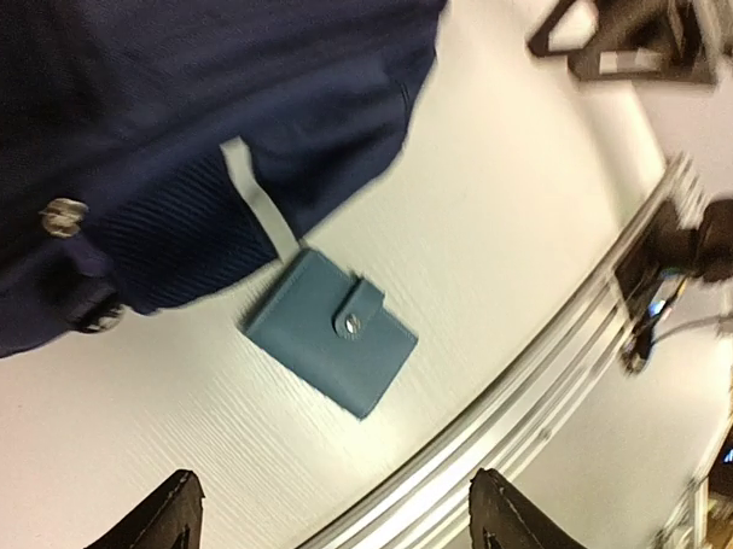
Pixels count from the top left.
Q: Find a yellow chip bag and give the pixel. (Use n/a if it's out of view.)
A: n/a
Q: Give the pixel coordinates of the wallet. (Use n/a if it's out of view.)
A: x=330, y=330
Q: Is moving up or moving down in the wrist cam view what aims the gripper at the bag at pixel x=147, y=145? (Use n/a if it's out of view.)
A: up
